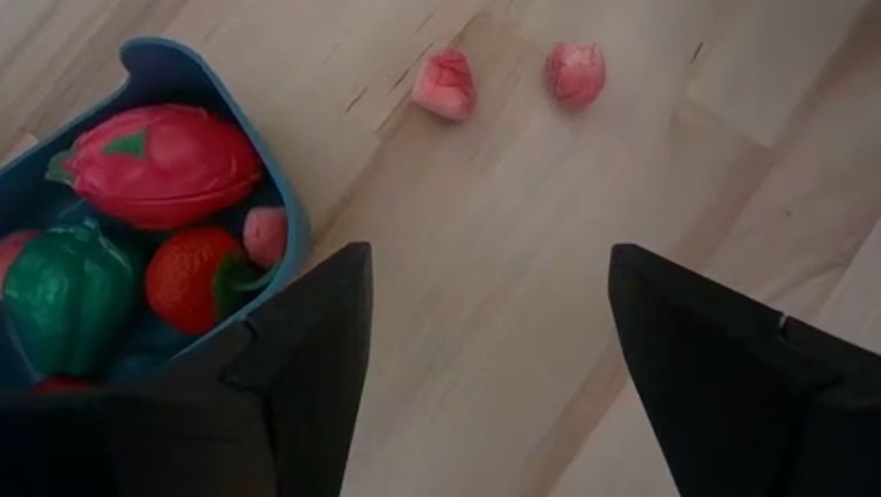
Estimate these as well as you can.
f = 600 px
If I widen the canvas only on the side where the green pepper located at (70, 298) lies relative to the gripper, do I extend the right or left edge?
left

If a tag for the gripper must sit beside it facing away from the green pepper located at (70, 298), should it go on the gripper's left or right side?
right

